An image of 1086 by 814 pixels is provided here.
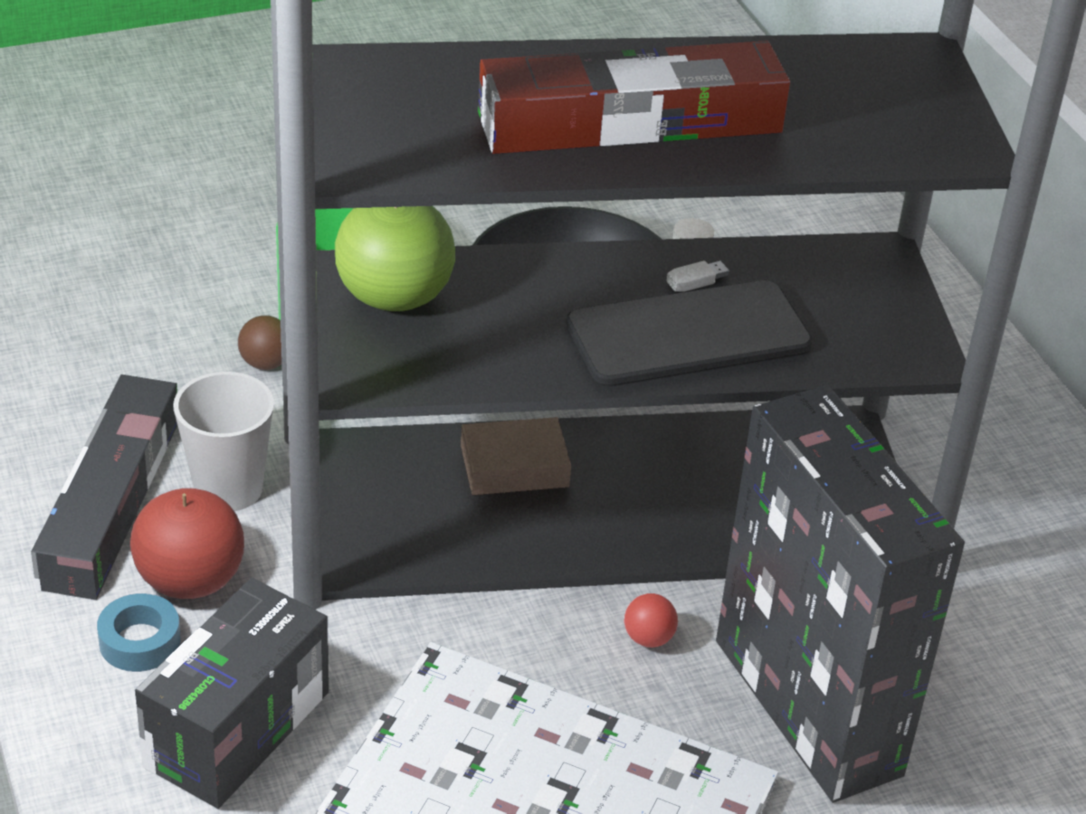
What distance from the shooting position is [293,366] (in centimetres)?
134.0

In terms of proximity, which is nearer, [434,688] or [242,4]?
[434,688]

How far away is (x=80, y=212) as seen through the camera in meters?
1.813

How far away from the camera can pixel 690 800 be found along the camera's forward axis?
53.68 inches

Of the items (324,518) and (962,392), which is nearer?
(962,392)

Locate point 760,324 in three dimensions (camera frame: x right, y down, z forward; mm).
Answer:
(147, -56, 1456)

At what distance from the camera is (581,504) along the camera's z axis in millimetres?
1567

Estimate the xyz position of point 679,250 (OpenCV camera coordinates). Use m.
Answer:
(0.096, -0.111, 1.528)

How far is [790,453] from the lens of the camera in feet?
4.306

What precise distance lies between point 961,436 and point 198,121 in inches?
31.60

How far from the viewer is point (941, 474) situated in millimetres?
1485

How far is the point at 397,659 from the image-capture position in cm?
145.5

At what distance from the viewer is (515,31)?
2.071 m

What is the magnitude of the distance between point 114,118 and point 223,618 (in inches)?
27.42

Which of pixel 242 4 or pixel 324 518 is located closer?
pixel 324 518

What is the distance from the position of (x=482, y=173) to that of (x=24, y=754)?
474 mm

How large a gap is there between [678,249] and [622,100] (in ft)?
0.787
